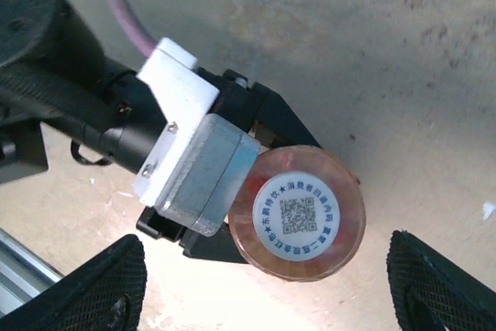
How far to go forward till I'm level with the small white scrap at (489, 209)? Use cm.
14.9 cm
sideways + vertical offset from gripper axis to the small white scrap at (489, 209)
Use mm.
Right by 173 mm; down by 109 mm
